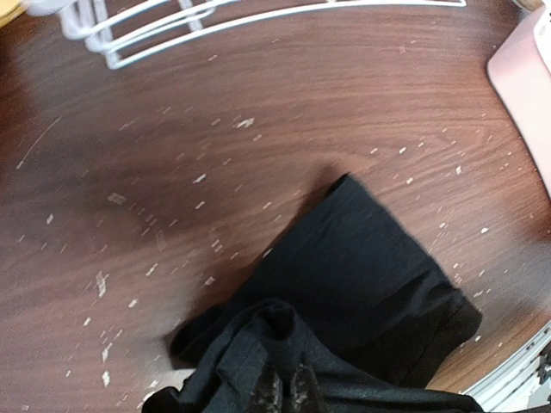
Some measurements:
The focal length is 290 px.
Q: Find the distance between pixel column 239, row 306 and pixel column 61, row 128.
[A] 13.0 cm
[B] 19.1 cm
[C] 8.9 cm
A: [B] 19.1 cm
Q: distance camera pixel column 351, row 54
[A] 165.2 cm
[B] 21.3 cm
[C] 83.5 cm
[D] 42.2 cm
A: [B] 21.3 cm
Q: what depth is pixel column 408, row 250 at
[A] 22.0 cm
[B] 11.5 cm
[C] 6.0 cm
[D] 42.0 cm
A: [A] 22.0 cm
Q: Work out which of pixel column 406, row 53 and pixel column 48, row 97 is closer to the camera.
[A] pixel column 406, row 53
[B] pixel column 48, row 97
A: [B] pixel column 48, row 97
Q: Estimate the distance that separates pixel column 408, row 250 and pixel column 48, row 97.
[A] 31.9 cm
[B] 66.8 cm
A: [A] 31.9 cm
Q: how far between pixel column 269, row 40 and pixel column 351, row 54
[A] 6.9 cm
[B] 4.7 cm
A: [A] 6.9 cm
